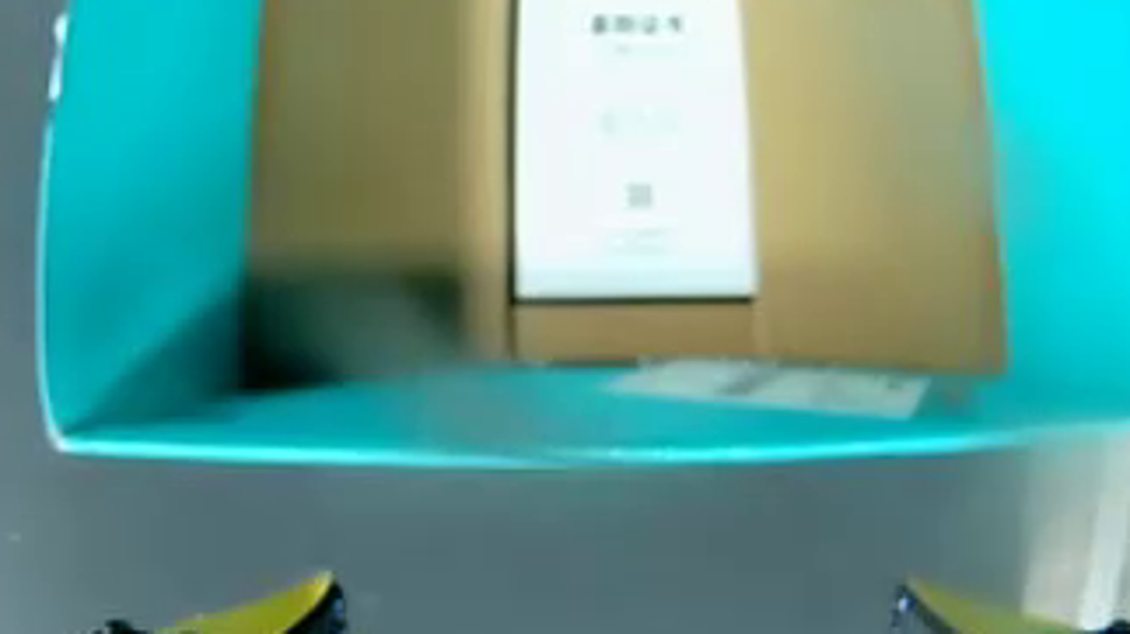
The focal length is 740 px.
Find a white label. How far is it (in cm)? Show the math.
Pixel: (631, 138)
Opposite edges: (516, 138), (746, 138)
Apparent size = 746 - 516 = 230 px
Actual size ≈ 11.1 cm
Distance = focal length · actual size / apparent size = 740 · 11.1 / 230 = 35.7 cm
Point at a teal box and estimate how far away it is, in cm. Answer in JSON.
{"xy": [152, 138], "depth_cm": 24.9}
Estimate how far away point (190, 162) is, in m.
0.282
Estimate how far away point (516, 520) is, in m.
0.347
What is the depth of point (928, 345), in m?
0.342
